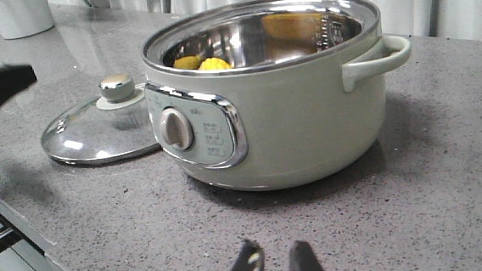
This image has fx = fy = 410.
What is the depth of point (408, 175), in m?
0.400
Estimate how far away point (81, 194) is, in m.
0.461
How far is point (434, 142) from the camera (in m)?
0.440
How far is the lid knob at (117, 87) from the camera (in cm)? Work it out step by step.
Actual size: about 4.3 cm
Endpoints: (102, 93), (133, 82)
Size in the image = sqrt((133 - 102)^2 + (93 - 82)^2) = 33 px
Depth = focal length * actual size / size in the image = 410 * 4.3 / 33 = 53.4 cm
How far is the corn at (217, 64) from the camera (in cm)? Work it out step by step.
Actual size: about 3.3 cm
Endpoints: (201, 64), (229, 64)
Size in the image = 229 - 201 = 28 px
Depth = focal length * actual size / size in the image = 410 * 3.3 / 28 = 48.3 cm
